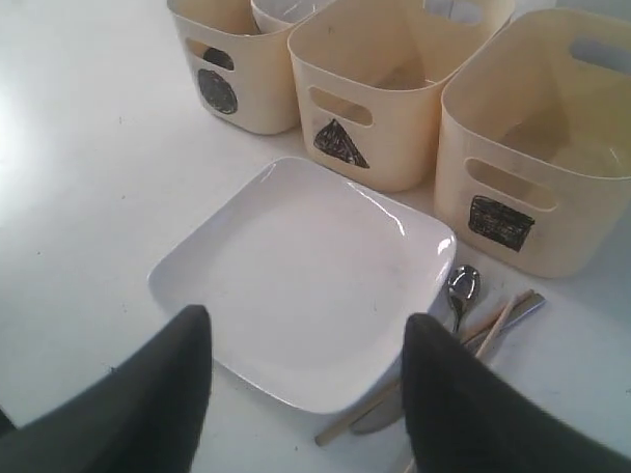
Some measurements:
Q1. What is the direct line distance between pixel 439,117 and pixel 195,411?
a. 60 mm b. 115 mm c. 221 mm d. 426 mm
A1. d. 426 mm

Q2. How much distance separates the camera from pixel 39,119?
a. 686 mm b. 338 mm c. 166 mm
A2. a. 686 mm

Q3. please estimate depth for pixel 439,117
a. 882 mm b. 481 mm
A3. b. 481 mm

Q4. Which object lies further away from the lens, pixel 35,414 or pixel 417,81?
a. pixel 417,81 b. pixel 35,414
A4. a. pixel 417,81

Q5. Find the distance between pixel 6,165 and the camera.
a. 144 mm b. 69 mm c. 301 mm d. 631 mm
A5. d. 631 mm

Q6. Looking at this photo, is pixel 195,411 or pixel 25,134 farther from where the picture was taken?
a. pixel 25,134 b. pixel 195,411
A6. a. pixel 25,134

